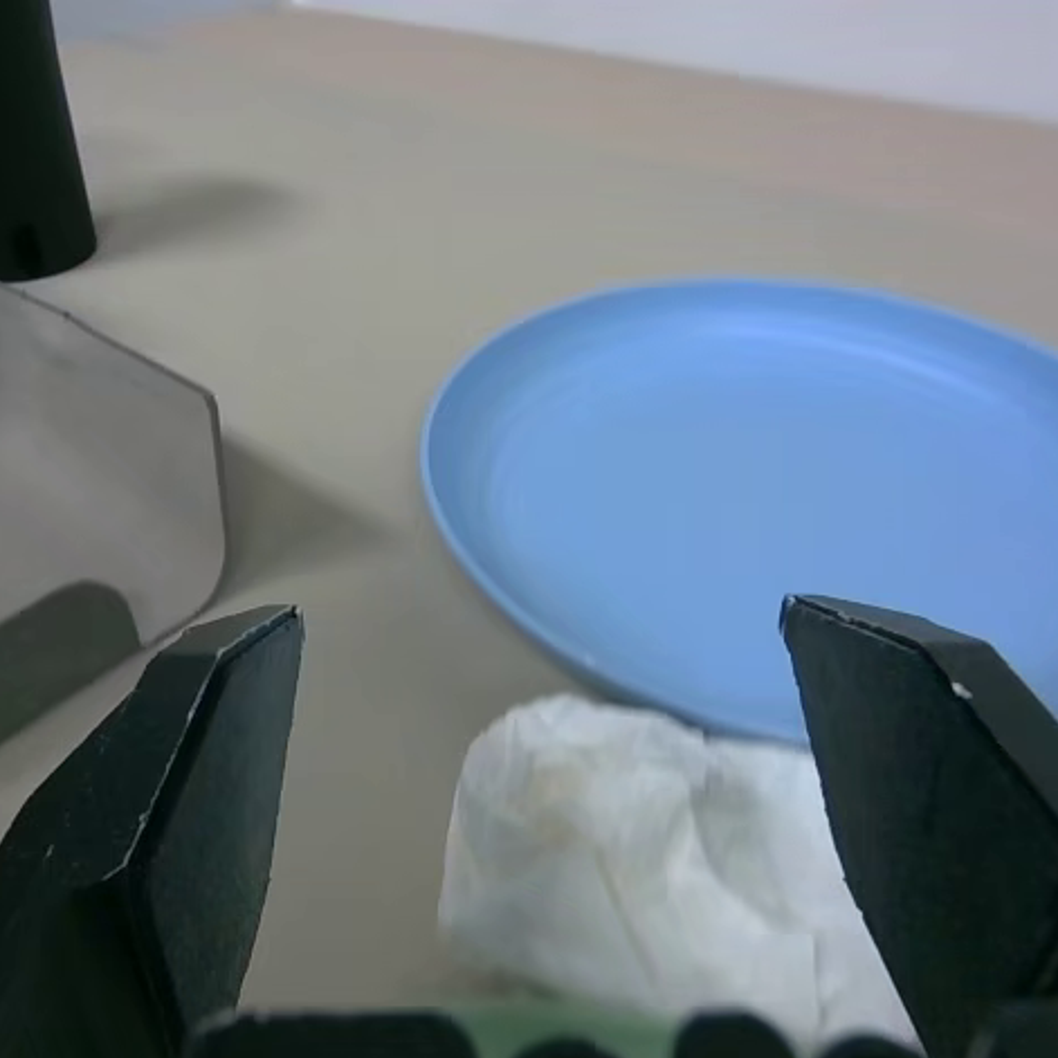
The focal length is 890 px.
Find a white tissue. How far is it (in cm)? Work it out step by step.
Location: (630, 865)
Opposite edges: (666, 1013), (722, 741)
Apparent span = √((722 − 666)² + (1013 − 741)²) = 278 px
Actual span ≈ 4.4 cm
Depth = focal length × actual span ÷ apparent span = 890 × 4.4 ÷ 278 = 14.1 cm
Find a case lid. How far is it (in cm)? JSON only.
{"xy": [70, 452], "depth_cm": 26.2}
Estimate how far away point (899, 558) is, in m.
0.215
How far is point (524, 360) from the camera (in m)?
0.260
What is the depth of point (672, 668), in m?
0.186
